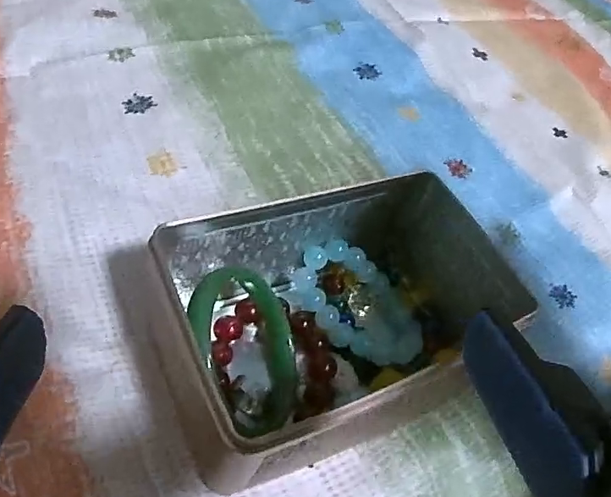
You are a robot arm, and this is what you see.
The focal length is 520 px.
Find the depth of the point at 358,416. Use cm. 17.2
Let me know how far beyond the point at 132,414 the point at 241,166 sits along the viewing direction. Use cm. 10.5
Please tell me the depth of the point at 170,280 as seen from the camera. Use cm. 18.1
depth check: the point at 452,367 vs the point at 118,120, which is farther point at 118,120
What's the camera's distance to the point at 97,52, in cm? 34.3
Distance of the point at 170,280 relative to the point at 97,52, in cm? 24.7
